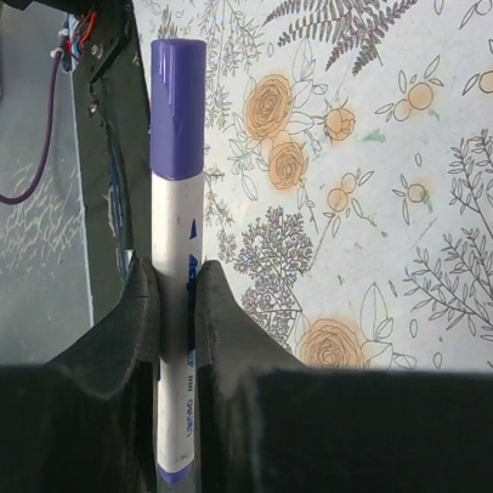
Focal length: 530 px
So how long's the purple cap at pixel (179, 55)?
3.1 centimetres.
